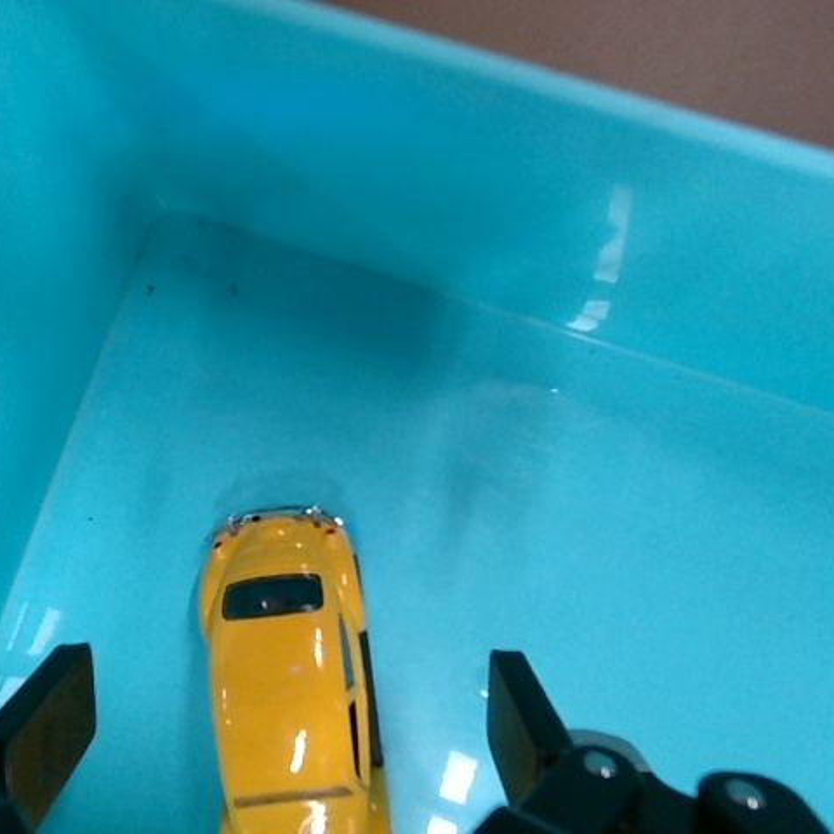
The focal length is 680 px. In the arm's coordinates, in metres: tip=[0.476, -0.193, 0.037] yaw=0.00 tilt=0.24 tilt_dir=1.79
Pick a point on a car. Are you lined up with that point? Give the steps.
Car: pixel (291, 685)
Going straight down, the gripper lands at: (298, 661)
Offset right in the image ≈ -0.002 m
Offset up in the image ≈ -0.006 m
Image right, in the arm's axes = (cos(yaw), sin(yaw)) = (cos(0.00), sin(0.00)) = (1.000, 0.000)
Image up, in the arm's axes = (-sin(yaw), cos(yaw)) = (0.000, 1.000)
Move = offset right * image right + offset up * image up = -0.002 * (1.000, 0.000) + (-0.006) * (0.000, 1.000) = (-0.002, -0.006) m
New position = tip + move = (0.476, -0.193) + (-0.002, -0.006) = (0.474, -0.199) m
Distance to move = sqrt((-0.002)^2 + (-0.006)^2) = 0.006 m
Lined up (within 0.02 m)? 0.006 < 0.02, so yes
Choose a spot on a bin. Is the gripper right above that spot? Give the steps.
Bin: pixel (511, 191)
Going straight down, the gripper lands at: (298, 661)
Offset right in the image ≈ 0.054 m
Offset up in the image ≈ 0.114 m
Image right, in the arm's axes = (cos(yaw), sin(yaw)) = (cos(0.00), sin(0.00)) = (1.000, 0.000)
Image up, in the arm's axes = (-sin(yaw), cos(yaw)) = (0.000, 1.000)
Move = offset right * image right + offset up * image up = 0.054 * (1.000, 0.000) + 0.114 * (0.000, 1.000) = (0.054, 0.114) m
New position = tip + move = (0.476, -0.193) + (0.054, 0.114) = (0.530, -0.079) m
Distance to move = sqrt(0.054^2 + 0.114^2) = 0.126 m
Lined up (within 0.02 m)? 0.126 >= 0.02, so no
